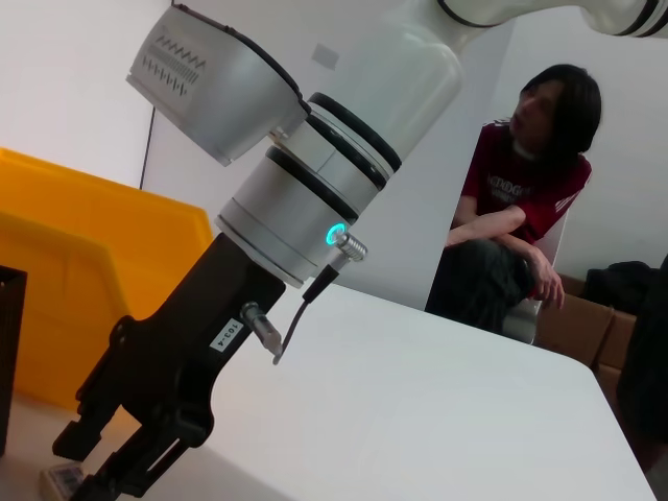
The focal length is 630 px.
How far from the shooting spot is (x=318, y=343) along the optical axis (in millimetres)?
609

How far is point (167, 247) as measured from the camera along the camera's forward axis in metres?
0.496

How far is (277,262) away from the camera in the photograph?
0.973ft

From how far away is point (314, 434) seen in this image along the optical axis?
1.495 feet

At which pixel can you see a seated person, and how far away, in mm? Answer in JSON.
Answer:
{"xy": [517, 199], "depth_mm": 1787}

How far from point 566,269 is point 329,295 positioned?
95.44 inches

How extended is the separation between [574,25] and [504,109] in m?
0.420

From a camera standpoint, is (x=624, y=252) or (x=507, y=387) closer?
(x=507, y=387)

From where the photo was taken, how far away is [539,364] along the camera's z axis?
2.296 ft

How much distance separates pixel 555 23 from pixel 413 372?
246.2 centimetres

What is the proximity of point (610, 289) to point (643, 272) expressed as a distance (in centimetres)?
21.4

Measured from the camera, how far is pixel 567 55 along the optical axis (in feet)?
8.777

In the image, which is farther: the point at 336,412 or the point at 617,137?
the point at 617,137

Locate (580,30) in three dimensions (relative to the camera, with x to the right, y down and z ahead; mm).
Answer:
(1043, -917, 2641)

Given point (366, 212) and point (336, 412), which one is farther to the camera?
point (366, 212)

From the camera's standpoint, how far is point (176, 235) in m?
0.492

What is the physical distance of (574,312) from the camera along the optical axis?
2.562 m

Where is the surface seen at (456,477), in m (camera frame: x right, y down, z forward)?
(0.091, 0.157, 0.448)
